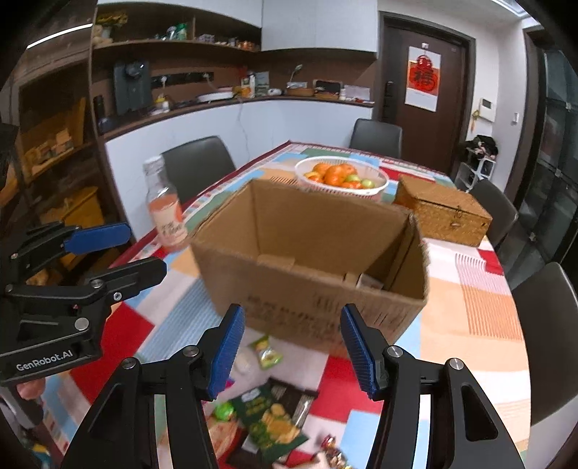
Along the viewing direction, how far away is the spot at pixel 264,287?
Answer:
0.204 meters.
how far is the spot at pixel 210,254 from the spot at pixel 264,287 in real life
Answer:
0.061 meters.
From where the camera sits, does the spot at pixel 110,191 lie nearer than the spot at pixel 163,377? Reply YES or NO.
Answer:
NO.
